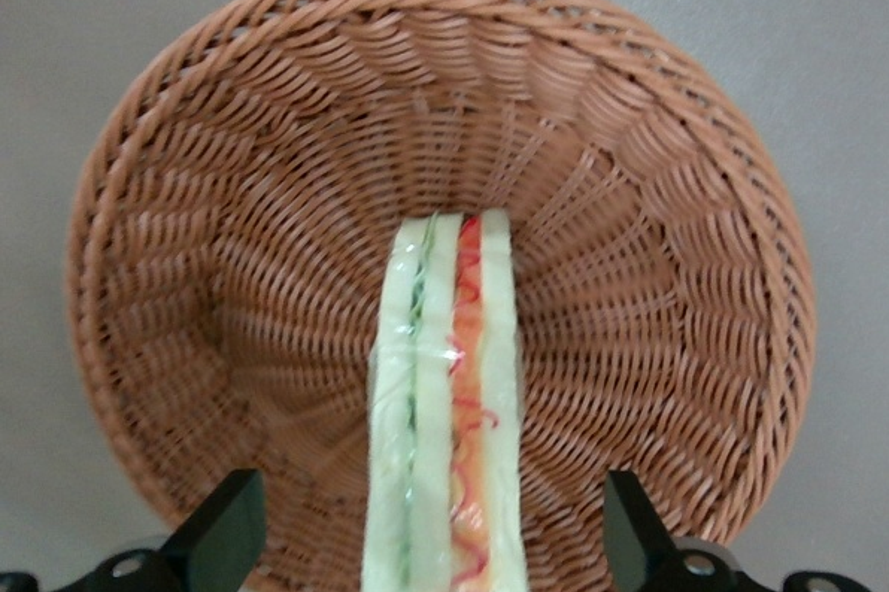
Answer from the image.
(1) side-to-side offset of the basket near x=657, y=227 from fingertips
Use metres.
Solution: right by 0.086m
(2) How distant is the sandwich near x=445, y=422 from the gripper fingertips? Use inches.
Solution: about 1.1in
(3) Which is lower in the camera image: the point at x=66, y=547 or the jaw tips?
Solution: the point at x=66, y=547
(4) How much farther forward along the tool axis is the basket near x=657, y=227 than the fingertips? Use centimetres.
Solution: about 9.0cm
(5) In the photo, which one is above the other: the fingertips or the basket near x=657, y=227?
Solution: the basket near x=657, y=227
